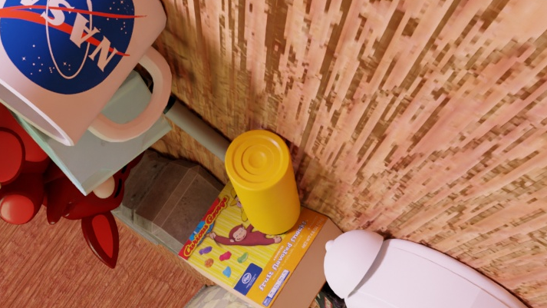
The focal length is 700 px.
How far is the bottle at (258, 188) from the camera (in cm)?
51.9
